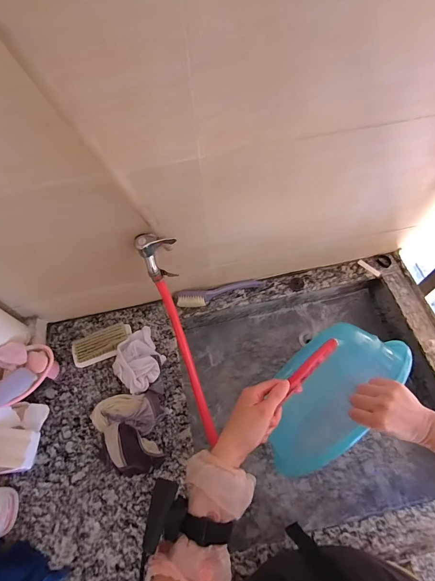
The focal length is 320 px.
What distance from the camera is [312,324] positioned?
92.1 centimetres

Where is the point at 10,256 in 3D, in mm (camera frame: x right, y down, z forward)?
(-415, -68, 642)

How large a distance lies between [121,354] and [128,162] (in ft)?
1.377

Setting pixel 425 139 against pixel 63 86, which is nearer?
pixel 63 86

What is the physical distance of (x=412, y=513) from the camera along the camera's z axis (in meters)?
0.582

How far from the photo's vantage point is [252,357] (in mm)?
894

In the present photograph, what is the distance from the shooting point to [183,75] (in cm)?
36.3

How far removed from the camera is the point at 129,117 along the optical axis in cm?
36.6

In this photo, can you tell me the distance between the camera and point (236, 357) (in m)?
0.896

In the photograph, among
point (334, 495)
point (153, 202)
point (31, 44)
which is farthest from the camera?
point (334, 495)

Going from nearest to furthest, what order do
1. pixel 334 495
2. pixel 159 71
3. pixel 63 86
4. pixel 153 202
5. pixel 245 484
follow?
pixel 63 86
pixel 159 71
pixel 245 484
pixel 153 202
pixel 334 495

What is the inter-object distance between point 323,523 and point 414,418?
1.380 ft

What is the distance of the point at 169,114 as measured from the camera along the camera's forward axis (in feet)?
1.284

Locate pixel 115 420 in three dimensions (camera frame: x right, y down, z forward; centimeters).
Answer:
(-20.4, 25.9, 63.7)

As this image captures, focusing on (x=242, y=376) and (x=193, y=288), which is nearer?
(x=193, y=288)

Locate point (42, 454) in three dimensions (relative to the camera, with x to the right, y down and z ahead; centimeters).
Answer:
(-35.7, 33.4, 65.0)

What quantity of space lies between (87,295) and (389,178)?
696mm

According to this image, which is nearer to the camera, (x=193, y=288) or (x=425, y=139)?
(x=425, y=139)

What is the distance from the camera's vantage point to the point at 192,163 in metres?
0.459

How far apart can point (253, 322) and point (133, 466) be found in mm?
493

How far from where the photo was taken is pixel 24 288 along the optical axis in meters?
0.682

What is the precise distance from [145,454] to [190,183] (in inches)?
19.39

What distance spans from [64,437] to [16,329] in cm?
25.1
